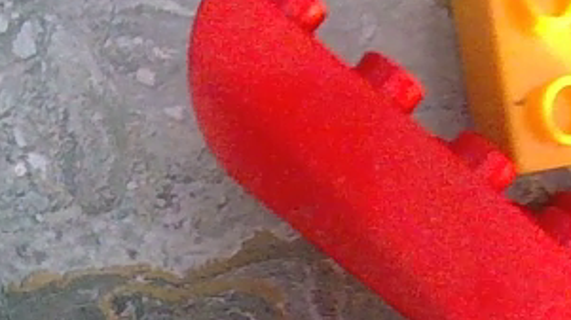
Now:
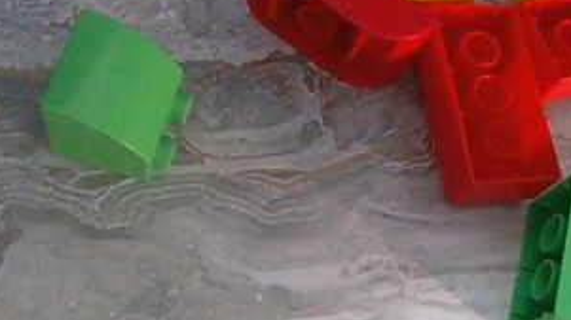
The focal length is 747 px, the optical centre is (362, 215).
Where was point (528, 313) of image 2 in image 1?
out of view
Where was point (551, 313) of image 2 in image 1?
out of view
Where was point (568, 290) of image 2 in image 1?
out of view
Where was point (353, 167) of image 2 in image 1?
out of view
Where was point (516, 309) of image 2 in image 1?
out of view
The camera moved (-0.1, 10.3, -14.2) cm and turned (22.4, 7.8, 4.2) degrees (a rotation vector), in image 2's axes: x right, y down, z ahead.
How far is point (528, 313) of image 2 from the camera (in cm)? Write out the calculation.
Match in image 1: out of view, so can't triangulate
Estimated depth ≈ 23.5 cm
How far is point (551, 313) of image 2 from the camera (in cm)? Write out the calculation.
Match in image 1: out of view, so can't triangulate
Estimated depth ≈ 21.2 cm
